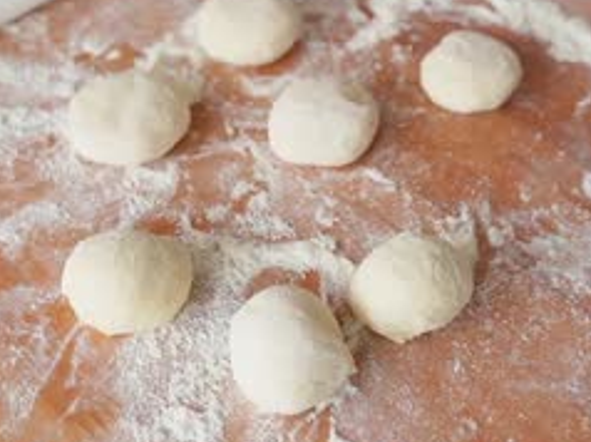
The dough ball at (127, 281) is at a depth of 76.1 cm.
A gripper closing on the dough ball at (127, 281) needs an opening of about 5.9 cm.
